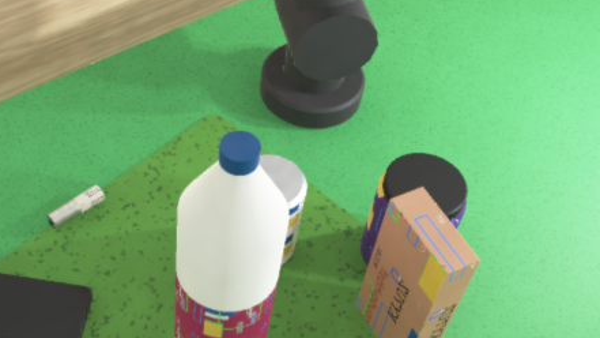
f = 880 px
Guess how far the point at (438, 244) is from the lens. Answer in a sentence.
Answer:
The depth is 76.5 centimeters.
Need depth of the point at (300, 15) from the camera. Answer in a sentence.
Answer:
The depth is 98.4 centimeters.
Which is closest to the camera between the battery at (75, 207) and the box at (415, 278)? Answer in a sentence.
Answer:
It's the box.
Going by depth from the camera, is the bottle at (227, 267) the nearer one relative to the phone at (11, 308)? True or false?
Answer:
True.
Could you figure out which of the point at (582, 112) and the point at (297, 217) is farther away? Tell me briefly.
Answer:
Probably the point at (582, 112).
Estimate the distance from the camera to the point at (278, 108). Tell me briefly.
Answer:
About 107.4 centimeters from the camera.
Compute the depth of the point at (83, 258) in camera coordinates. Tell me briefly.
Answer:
About 92.0 centimeters from the camera.
